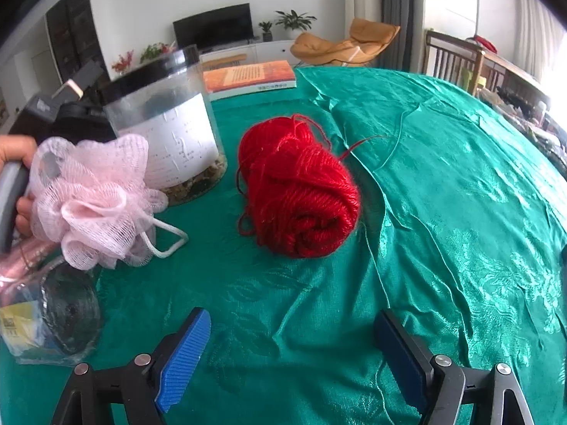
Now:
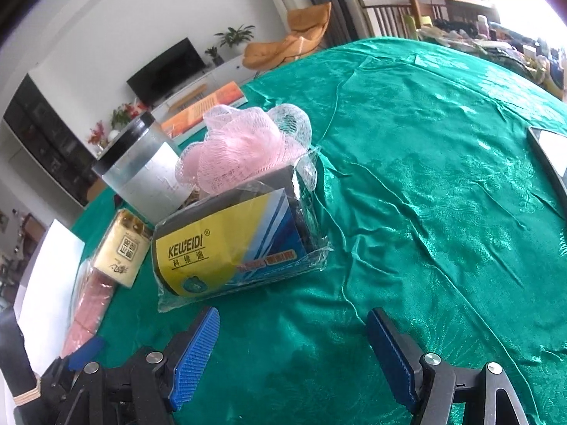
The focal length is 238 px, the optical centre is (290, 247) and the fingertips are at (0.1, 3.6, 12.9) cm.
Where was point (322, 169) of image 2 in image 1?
[383, 210]
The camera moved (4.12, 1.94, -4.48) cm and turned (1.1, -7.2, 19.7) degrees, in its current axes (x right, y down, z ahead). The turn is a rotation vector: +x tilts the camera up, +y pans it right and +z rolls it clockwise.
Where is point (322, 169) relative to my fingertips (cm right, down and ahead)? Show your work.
In image 1: (383, 210)
Lens distortion: small
With the camera's turn undone = (383, 210) rotated by (-1.1, 7.2, -19.7) degrees = (400, 177)
Parallax in x = 400 - 322 = 78 px
Pixels from centre = 400 - 290 = 110 px
Depth = (focal length * move right - pixels from centre * move ahead) / parallax = (238 * 4.12 - 110 * (-4.48)) / 78 = (980.56 - (-492.8)) / 78 = 1473.36 / 78 = 18.9 cm
Right of the camera ≈ 2.7 cm
Down from the camera ≈ -6.5 cm
From the fingertips = (right, down, depth) - fingertips = (2.7, -6.5, 18.9) - (0.1, 3.6, 12.9) = (2.6, -10.1, 6.0) cm
If I closed now, would that point be between the fingertips? no
